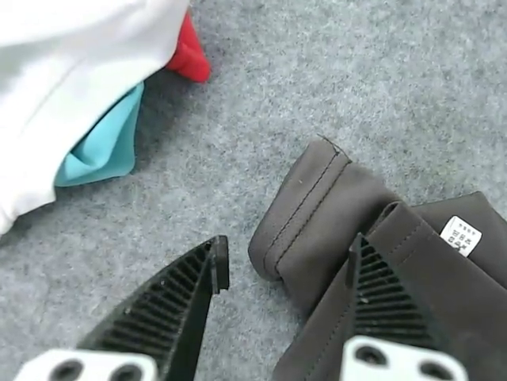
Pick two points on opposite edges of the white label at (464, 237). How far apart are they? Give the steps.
Physical size ≈ 1.4 cm
Opposite edges: (447, 224), (475, 246)
Size in pixels = √((475 - 447)² + (246 - 224)²) = 36 px
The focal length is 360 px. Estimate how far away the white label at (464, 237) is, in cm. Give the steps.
Distance from the camera = focal length · physical size / size in pixels = 360 · 1.4 / 36 = 14.0 cm
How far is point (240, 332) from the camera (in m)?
0.163
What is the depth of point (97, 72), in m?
0.127
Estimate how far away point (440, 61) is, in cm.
17.5
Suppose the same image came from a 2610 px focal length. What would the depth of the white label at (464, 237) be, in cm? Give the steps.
Distance from the camera = focal length · physical size / size in pixels = 2610 · 1.4 / 36 = 101.5 cm
